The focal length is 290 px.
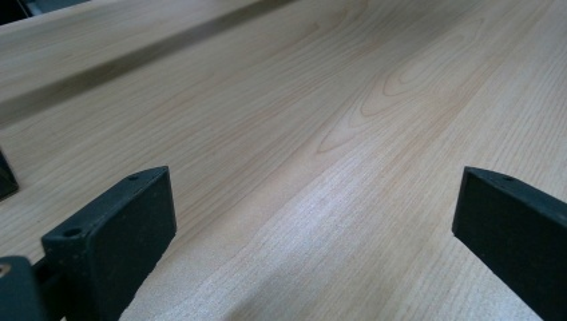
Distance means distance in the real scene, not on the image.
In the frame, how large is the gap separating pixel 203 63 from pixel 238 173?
14.3 centimetres

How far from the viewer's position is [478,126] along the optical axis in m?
0.18

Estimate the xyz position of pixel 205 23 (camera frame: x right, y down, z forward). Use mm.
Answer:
(-90, -157, 329)

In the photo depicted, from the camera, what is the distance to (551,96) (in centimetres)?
19.2

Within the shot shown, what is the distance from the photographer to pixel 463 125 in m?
0.18

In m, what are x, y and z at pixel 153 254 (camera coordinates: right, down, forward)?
(-0.037, 0.027, 0.082)

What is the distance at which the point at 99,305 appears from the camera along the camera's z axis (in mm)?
61

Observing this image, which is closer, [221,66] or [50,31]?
[221,66]

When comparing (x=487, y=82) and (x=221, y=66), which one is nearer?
(x=487, y=82)

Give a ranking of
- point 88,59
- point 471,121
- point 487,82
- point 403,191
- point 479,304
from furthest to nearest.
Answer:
point 88,59 → point 487,82 → point 471,121 → point 403,191 → point 479,304

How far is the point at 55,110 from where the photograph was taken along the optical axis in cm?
22.3

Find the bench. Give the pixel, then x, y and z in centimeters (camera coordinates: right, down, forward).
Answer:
(321, 121), at (2.5, -2.6, 19.0)

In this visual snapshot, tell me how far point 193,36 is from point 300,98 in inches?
6.50

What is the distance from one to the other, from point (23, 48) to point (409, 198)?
407 millimetres

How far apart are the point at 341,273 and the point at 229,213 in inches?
2.37

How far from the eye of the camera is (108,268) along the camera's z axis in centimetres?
6.4

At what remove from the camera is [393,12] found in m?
0.31

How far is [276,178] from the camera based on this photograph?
6.25 inches
